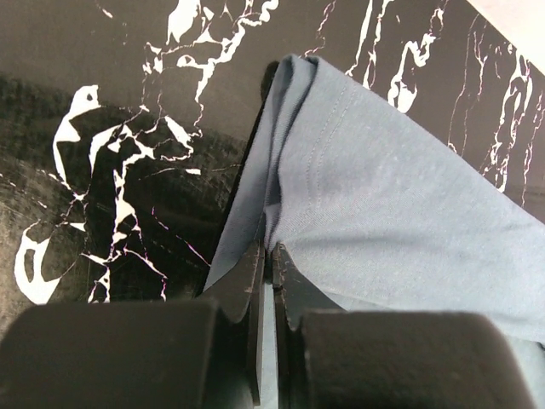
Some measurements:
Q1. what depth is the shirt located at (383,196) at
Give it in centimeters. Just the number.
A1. 18.6

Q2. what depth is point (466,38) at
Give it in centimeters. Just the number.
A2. 21.9

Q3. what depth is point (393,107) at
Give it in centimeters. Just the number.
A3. 18.3

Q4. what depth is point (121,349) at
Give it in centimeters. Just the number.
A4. 3.2

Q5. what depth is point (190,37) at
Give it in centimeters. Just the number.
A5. 12.8

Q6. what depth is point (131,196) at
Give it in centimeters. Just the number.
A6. 12.5

